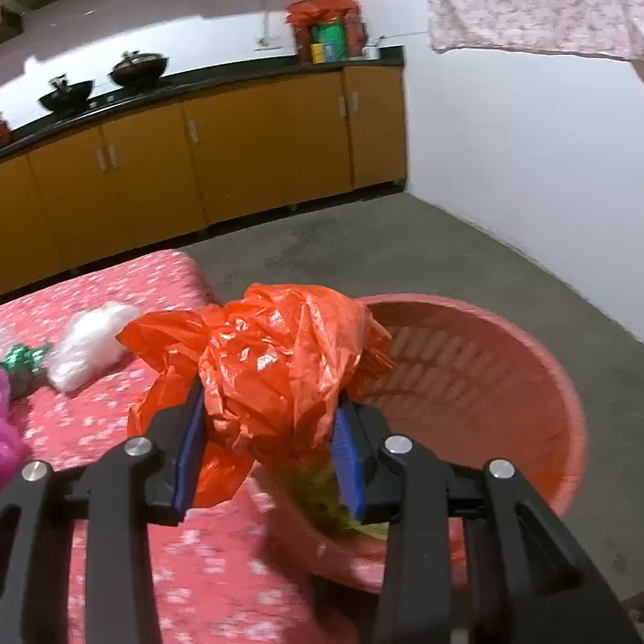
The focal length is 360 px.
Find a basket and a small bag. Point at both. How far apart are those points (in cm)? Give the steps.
Basket: at (502, 356), depth ≈ 28.0 cm
Small bag: at (270, 373), depth ≈ 10.0 cm
Gap across the image ≈ 22.2 cm
Depth gap = 28.0 − 10.0 = 18.0 cm
Total distance = √(gap across the image² + depth gap²) = √(22.2² + 18.0²) = 28.6 cm
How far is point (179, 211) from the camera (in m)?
1.60
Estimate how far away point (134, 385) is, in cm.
28.7
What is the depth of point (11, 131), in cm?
151.3
